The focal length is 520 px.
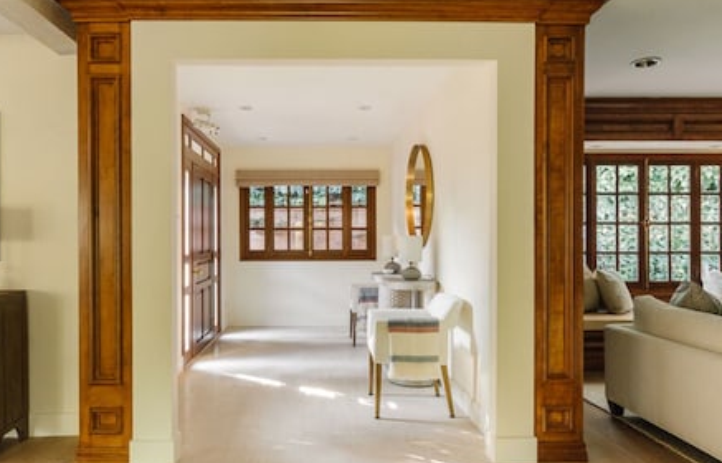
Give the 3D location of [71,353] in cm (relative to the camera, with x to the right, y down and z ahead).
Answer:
(-183, 77, 318)

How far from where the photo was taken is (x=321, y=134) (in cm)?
633

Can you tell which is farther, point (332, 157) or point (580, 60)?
point (332, 157)

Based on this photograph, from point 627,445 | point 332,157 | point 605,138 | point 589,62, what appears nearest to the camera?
point 627,445

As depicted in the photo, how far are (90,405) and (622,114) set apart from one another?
208 inches

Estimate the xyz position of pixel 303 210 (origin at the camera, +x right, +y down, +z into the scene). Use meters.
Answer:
(-0.82, -0.29, 7.22)

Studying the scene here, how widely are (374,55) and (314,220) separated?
4508 mm

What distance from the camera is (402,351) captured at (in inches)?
140

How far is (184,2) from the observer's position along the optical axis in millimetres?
2700

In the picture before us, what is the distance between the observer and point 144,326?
2756 mm

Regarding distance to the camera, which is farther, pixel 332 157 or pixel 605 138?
pixel 332 157

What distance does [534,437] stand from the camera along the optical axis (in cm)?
294

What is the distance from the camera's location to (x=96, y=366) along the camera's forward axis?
273 centimetres

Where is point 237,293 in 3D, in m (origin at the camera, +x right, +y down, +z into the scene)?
(-1.74, 0.86, 7.13)

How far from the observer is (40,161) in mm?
3172

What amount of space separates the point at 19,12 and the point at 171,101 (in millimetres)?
840

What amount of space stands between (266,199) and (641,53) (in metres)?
4.74

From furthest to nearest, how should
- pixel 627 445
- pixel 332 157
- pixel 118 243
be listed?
1. pixel 332 157
2. pixel 627 445
3. pixel 118 243

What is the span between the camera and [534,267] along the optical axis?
2.95 m

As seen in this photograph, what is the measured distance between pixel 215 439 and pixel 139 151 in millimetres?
1787

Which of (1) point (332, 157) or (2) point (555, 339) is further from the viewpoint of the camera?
(1) point (332, 157)

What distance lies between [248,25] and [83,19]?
0.89 metres

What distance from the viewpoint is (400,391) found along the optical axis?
168 inches
